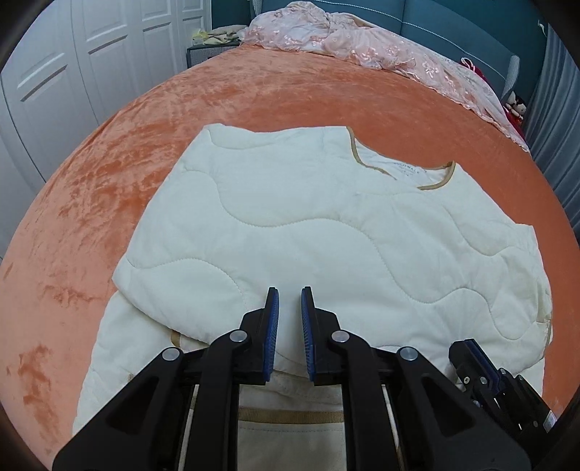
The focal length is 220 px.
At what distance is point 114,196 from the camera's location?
22.1cm

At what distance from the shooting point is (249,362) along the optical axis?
0.225ft

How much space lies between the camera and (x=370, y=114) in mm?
394

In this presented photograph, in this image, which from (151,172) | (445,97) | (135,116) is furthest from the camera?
(445,97)

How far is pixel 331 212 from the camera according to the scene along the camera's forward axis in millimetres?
157

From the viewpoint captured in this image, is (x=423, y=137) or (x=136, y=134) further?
(x=423, y=137)

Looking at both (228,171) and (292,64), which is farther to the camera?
(292,64)

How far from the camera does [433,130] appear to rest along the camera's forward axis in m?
0.407

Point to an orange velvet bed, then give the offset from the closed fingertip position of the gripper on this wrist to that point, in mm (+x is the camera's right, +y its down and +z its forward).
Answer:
(108, 174), offset (-270, -127, 112)

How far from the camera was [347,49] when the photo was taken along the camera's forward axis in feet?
2.359

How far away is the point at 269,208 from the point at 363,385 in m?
0.128

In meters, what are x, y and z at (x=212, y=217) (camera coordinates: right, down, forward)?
(-0.056, -0.014, 0.154)

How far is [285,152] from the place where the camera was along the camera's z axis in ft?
0.640

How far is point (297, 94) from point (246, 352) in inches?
19.40

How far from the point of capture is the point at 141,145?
28.3 centimetres

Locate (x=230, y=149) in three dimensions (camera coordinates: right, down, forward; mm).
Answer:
(-57, -83, 198)

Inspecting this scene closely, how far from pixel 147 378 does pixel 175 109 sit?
1.539ft

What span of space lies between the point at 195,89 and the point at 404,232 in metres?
0.542
